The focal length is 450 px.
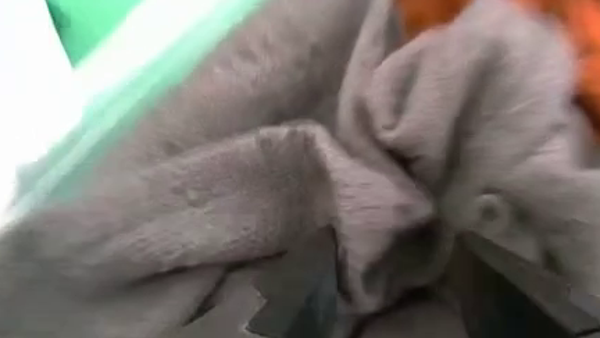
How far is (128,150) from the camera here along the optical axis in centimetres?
14.6

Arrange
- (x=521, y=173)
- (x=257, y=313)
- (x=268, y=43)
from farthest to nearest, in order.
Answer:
(x=268, y=43), (x=521, y=173), (x=257, y=313)

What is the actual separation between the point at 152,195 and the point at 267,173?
0.033 meters

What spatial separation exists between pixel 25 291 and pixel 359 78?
0.110 meters

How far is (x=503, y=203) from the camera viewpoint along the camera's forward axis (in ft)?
0.336

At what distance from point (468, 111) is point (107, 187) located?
0.335 feet

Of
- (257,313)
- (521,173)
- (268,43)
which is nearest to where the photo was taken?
(257,313)

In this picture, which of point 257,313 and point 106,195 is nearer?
point 257,313

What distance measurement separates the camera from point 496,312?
0.252 feet

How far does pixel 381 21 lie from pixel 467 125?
43 millimetres

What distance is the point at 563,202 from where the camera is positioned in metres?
0.094

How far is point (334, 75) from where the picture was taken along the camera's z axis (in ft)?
0.469

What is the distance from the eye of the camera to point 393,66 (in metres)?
0.119

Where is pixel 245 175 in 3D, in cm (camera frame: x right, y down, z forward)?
(-1.5, 0.2, 12.8)

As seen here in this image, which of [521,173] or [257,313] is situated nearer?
[257,313]

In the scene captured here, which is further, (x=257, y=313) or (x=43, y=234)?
(x=43, y=234)

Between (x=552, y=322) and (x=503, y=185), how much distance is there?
0.158 ft

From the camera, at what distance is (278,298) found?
7.0 cm

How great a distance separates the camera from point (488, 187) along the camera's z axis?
0.105m

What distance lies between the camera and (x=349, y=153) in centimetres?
11.8

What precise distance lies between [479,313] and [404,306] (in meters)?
0.040

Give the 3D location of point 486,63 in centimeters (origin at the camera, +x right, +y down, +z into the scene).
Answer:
(4.7, -2.6, 10.8)

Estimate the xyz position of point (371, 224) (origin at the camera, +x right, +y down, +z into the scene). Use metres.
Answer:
(0.017, 0.013, 0.107)
